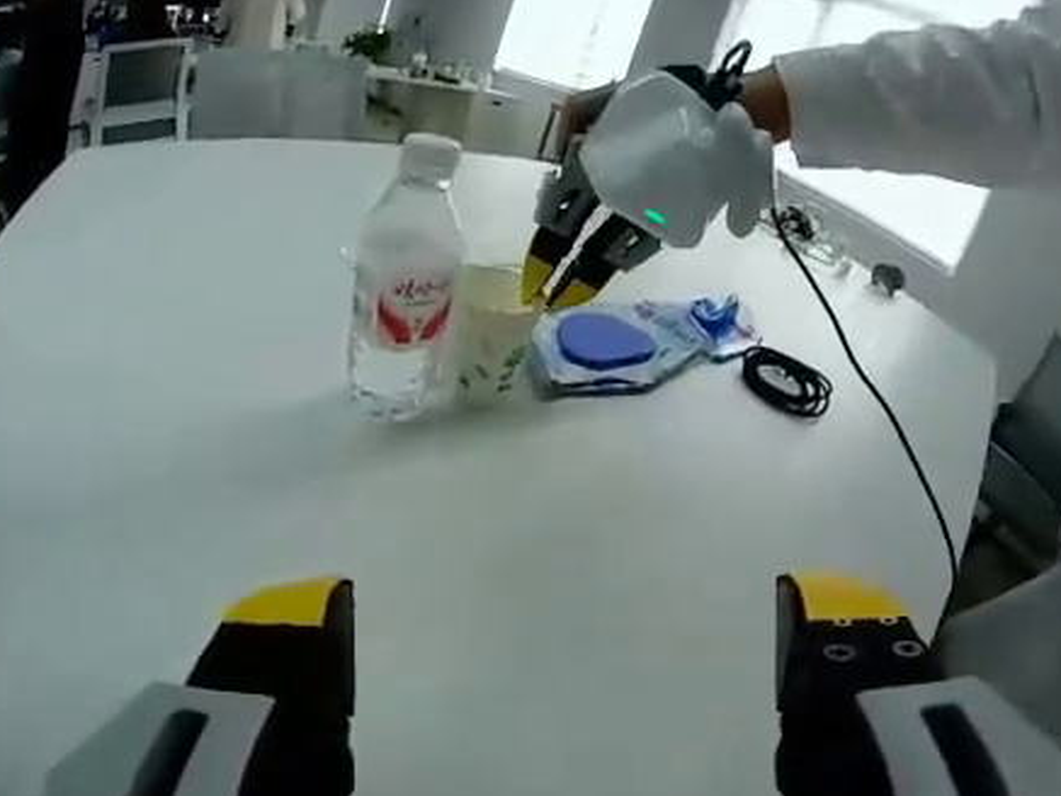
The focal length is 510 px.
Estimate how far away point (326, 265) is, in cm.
46.1
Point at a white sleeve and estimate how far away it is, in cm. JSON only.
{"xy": [948, 95], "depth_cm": 20.1}
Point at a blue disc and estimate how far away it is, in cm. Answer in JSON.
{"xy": [596, 340], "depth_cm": 46.9}
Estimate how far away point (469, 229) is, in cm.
65.8
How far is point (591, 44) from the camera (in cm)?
333.7
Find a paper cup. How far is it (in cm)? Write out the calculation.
Pixel: (494, 326)
Edge pixels: (491, 400), (500, 267)
Span in pixels = sqrt((500 - 491)**2 + (400 - 267)**2) = 133 px
Real span ~ 9.2 cm
Depth = focal length * real span / span in pixels = 510 * 9.2 / 133 = 35.3 cm
